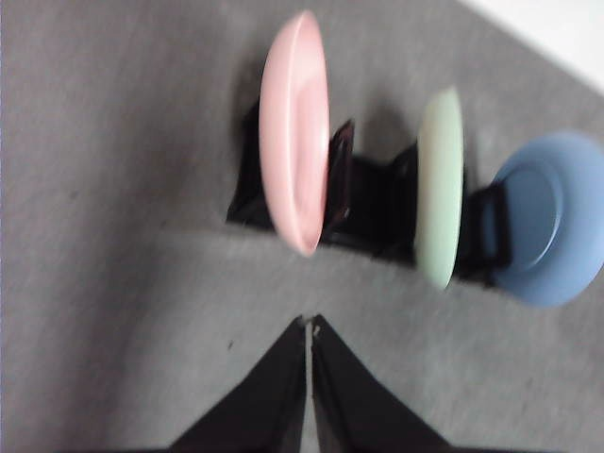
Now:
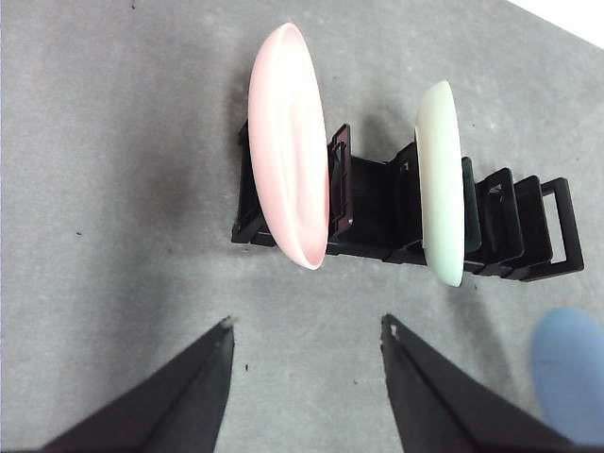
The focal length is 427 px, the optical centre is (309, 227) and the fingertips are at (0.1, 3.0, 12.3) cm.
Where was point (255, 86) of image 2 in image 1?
[269, 72]
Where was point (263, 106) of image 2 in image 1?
[276, 92]
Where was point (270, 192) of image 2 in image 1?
[274, 176]
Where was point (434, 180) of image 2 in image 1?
[433, 181]
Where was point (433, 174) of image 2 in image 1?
[433, 175]
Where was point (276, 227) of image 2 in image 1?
[276, 211]
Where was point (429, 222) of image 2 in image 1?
[424, 221]
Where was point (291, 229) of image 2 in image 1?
[291, 215]
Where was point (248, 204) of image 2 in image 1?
[247, 186]
